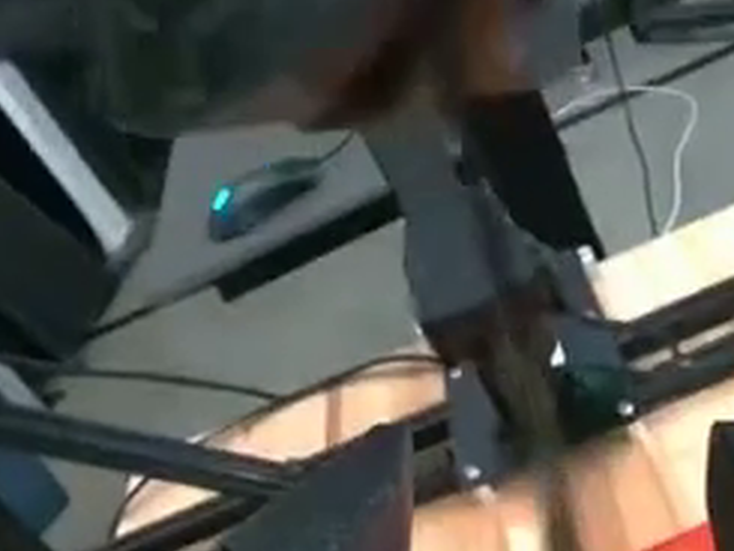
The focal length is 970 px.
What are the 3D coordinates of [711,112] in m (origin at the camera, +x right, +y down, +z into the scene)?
(0.964, -0.455, 2.625)

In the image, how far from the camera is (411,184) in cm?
54.5

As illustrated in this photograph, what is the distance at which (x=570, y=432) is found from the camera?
62.3 cm

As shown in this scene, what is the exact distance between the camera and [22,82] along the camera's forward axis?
0.163 m

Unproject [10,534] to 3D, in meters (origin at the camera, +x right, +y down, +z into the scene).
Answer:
(-0.232, 0.171, 0.663)

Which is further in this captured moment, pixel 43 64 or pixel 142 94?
pixel 43 64

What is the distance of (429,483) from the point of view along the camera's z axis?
0.641 m

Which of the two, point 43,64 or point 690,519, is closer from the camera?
point 43,64

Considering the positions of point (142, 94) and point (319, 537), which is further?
point (142, 94)

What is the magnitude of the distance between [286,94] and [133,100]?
21 millimetres

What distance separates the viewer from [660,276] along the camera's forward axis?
72.4 cm

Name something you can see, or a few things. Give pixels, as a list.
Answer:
- dark spoon [564,546]

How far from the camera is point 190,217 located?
3.556 feet

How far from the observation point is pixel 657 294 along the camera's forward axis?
0.709 meters

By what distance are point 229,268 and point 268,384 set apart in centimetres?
12.2

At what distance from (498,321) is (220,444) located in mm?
340

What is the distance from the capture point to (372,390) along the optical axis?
2.564ft

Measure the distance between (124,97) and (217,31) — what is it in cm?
1.6
